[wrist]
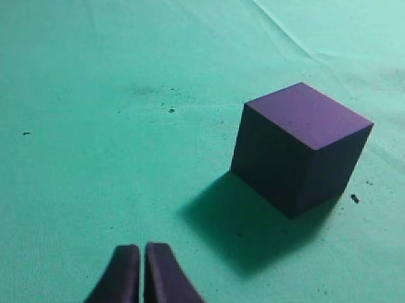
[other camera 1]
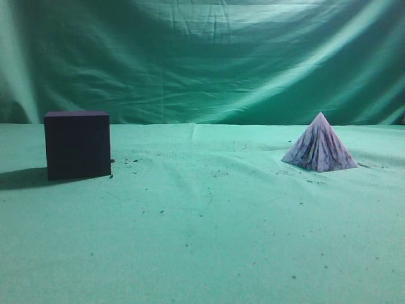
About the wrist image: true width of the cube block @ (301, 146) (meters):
0.085
